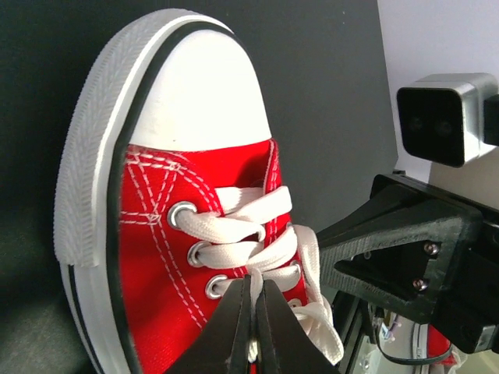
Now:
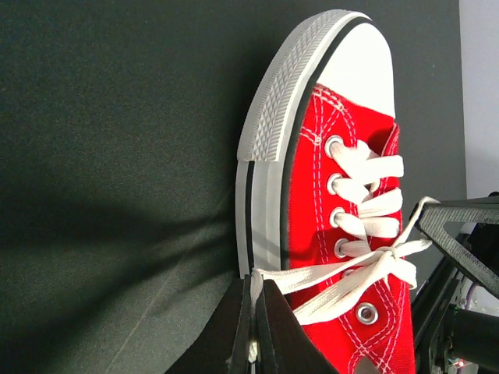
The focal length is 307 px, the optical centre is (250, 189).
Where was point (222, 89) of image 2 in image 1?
[6, 167]
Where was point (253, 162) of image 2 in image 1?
[71, 266]
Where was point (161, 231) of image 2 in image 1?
out of view
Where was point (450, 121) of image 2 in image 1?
[375, 64]
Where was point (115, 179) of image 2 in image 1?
out of view
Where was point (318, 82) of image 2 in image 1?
[131, 142]
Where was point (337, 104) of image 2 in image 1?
[169, 165]
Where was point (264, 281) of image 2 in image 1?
on the gripper
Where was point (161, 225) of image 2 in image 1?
out of view
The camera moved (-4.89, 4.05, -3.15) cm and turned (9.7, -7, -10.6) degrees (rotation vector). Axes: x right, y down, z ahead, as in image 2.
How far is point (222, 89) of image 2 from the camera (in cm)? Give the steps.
Match in image 1: (6, 167)
Lens distortion: small
With the camera's turn undone = (6, 167) rotated by (-9.7, 7, 10.6) degrees = (66, 181)
Parallax in x = 66 - 222 = -156 px
Pixels from centre = 66 - 250 = -184 px
Depth = (focal length * move right - pixels from centre * move ahead) / parallax = (307 * (-4.89) - (-184) * (-3.15)) / (-156) = (-1501.23 - 579.6) / (-156) = -2080.83 / (-156) = 13.3 cm
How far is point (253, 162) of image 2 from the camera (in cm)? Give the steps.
Match in image 1: (71, 266)
Lens distortion: small
With the camera's turn undone = (71, 266) rotated by (-9.7, 7, 10.6) degrees = (96, 286)
Parallax in x = 96 - 253 = -157 px
Pixels from centre = 96 - 250 = -154 px
Depth = (focal length * move right - pixels from centre * move ahead) / parallax = (307 * (-4.89) - (-154) * (-3.15)) / (-157) = (-1501.23 - 485.1) / (-157) = -1986.33 / (-157) = 12.7 cm
